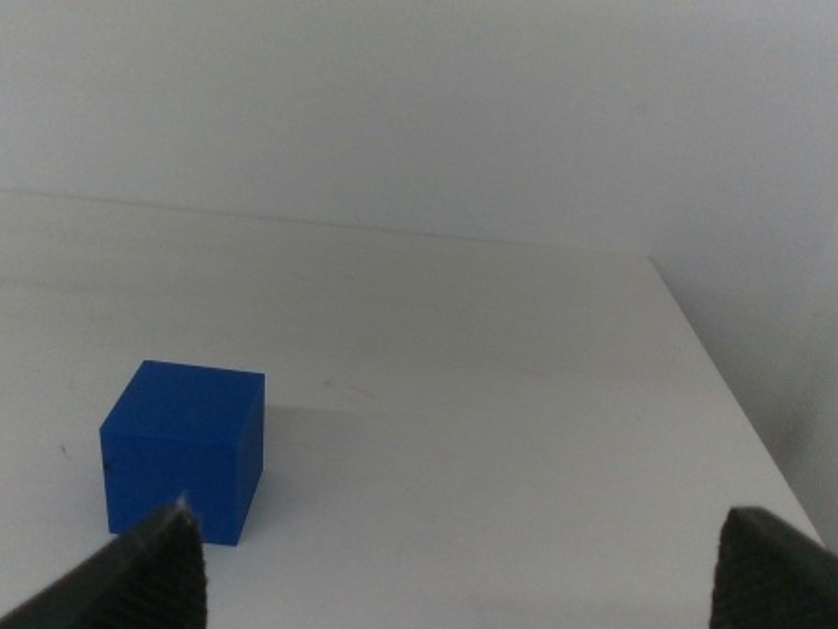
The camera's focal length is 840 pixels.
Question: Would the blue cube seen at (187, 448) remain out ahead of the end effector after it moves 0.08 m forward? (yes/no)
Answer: Yes

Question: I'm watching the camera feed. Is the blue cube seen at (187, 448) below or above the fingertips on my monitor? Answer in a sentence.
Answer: The blue cube seen at (187, 448) appears above the fingertips in the picture.

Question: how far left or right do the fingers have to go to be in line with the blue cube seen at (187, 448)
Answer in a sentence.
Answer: For the fingers to line up with the blue cube seen at (187, 448), the hand should shift 9.4 cm to the left.

